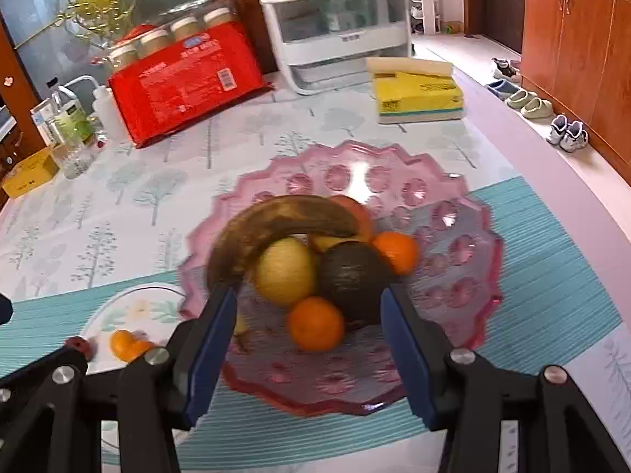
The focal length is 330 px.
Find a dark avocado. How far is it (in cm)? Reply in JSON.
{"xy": [354, 272], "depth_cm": 24.8}
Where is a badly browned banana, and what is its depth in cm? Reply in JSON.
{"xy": [284, 216], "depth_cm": 25.6}
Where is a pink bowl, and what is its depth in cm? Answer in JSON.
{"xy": [408, 194], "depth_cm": 33.4}
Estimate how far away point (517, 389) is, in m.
0.063
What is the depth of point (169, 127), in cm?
58.5
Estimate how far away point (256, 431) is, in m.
0.229
